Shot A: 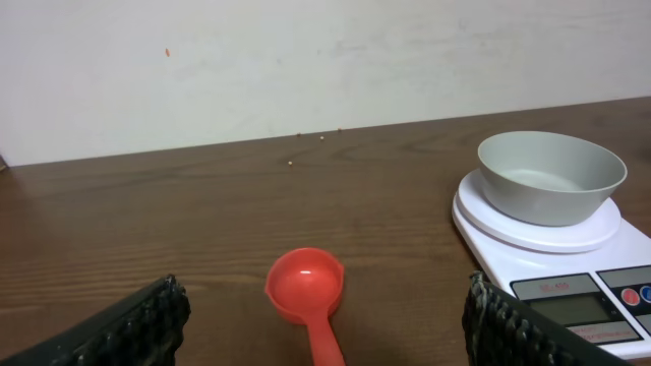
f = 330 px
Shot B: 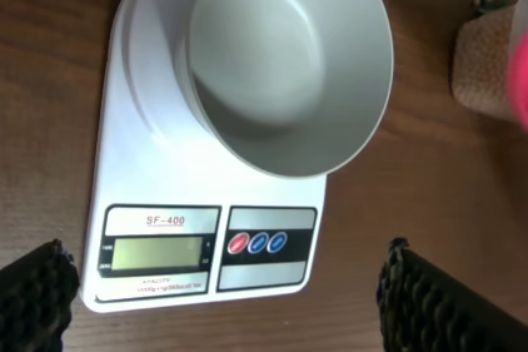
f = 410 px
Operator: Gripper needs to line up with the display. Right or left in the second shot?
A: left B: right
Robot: A
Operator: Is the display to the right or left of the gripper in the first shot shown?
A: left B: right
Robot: B
